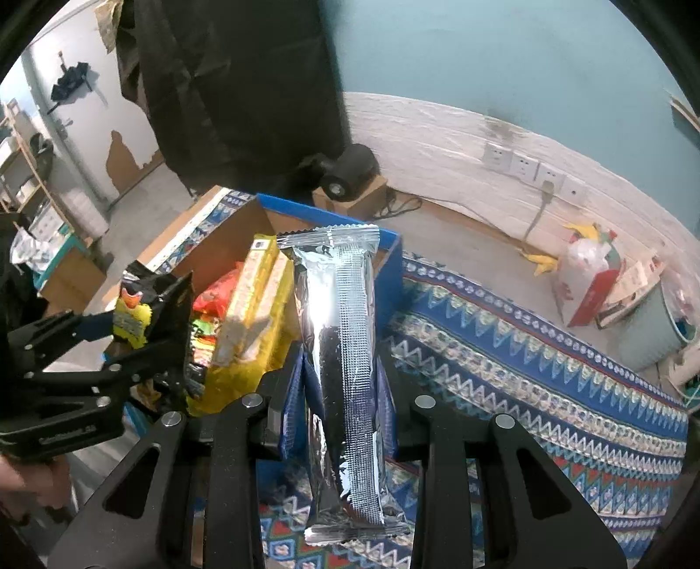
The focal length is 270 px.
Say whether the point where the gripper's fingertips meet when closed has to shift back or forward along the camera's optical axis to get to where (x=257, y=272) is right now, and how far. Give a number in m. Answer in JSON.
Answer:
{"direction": "forward", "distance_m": 0.134}

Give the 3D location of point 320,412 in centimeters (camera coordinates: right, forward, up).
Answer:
(-0.7, 9.8, -5.1)

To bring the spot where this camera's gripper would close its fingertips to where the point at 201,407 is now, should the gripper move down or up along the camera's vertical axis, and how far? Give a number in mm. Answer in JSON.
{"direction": "down", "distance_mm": 61}

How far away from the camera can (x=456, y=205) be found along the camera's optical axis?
0.87 metres

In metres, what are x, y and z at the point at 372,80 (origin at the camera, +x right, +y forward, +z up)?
(0.110, 0.681, 0.648)

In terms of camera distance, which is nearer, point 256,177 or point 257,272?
point 257,272

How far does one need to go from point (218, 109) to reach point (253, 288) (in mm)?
549

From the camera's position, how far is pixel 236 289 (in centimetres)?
24.9

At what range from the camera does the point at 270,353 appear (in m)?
0.18

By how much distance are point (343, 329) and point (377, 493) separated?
7.3 cm

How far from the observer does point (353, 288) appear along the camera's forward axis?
0.11 meters

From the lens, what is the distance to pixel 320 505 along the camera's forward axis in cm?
8.6

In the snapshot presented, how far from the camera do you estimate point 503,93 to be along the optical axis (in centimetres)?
47.3

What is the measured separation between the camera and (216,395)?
0.18 m

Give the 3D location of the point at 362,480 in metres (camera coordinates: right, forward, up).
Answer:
(0.010, 0.088, -0.080)

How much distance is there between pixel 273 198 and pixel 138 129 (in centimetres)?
242.0

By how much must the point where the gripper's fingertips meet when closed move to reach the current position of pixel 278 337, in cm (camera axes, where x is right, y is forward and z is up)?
(-4.6, 6.7, -0.4)

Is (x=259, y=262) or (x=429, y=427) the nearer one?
(x=429, y=427)

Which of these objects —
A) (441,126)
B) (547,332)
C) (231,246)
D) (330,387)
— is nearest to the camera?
(330,387)

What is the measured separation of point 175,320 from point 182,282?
0.079ft

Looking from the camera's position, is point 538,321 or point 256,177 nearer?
point 538,321

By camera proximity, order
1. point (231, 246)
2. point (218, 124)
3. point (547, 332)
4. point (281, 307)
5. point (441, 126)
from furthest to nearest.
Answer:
point (441, 126) → point (218, 124) → point (231, 246) → point (547, 332) → point (281, 307)

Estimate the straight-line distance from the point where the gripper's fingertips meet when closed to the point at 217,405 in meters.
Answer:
0.12

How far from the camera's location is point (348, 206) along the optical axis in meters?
0.87

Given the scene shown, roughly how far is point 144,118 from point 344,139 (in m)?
2.07

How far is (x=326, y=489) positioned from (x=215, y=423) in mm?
58

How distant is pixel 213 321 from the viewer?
312 mm
